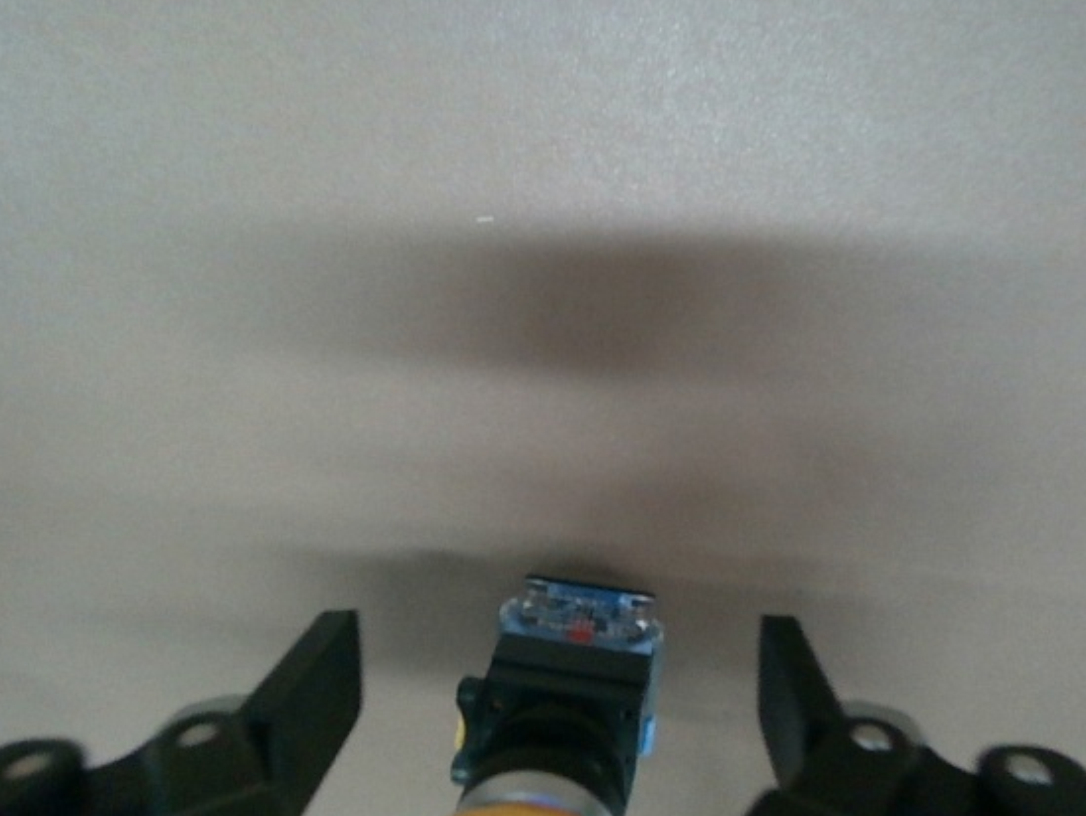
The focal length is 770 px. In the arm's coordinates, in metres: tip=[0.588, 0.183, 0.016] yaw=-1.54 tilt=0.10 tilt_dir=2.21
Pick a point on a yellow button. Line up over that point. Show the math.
Yellow button: at (565, 718)
Spot straight below the gripper: (566, 642)
Offset right in the picture ≈ 0.003 m
Offset up in the picture ≈ -0.002 m
Picture right, in the arm's axes = (cos(yaw), sin(yaw)) = (cos(-1.54), sin(-1.54)) = (0.031, -1.000)
Picture up, in the arm's axes = (-sin(yaw), cos(yaw)) = (1.000, 0.031)
Move = offset right × picture right + offset up × picture up = 0.003 × (0.031, -1.000) + (-0.002) × (1.000, 0.031) = (-0.002, -0.003) m
New position = tip + move = (0.588, 0.183) + (-0.002, -0.003) = (0.586, 0.180) m
Distance to move = √((-0.002)² + (-0.003)²) = 0.004 m
Lined up before the move (within 0.02 m)? 0.004 < 0.02, so yes
